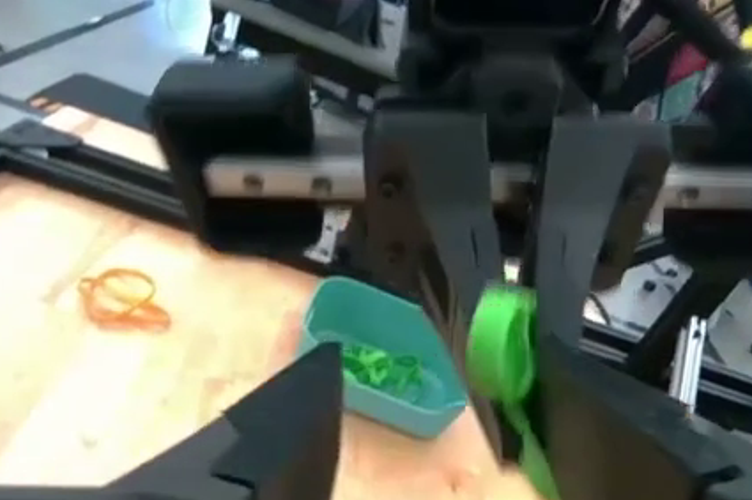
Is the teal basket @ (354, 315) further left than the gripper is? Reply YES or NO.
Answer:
YES.
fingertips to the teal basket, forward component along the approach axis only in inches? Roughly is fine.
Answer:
15 in.
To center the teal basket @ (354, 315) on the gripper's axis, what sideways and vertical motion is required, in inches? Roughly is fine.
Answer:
2 in left and 6 in down.
